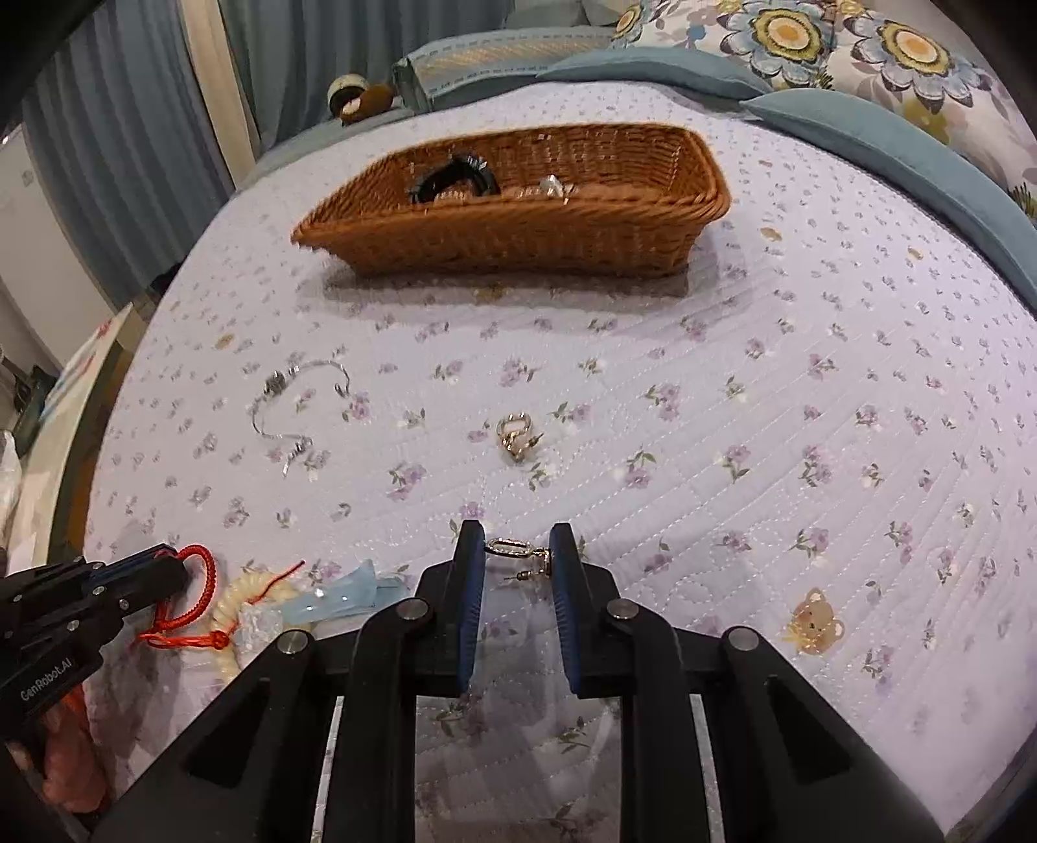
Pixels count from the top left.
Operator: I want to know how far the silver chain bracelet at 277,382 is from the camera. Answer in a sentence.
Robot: The depth is 0.205 meters.
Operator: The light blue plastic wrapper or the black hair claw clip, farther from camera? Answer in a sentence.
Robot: The black hair claw clip is further.
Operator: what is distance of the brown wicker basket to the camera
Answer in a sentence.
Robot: It's 0.161 meters away.
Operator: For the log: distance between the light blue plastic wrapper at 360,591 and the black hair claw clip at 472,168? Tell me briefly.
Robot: 0.263 meters
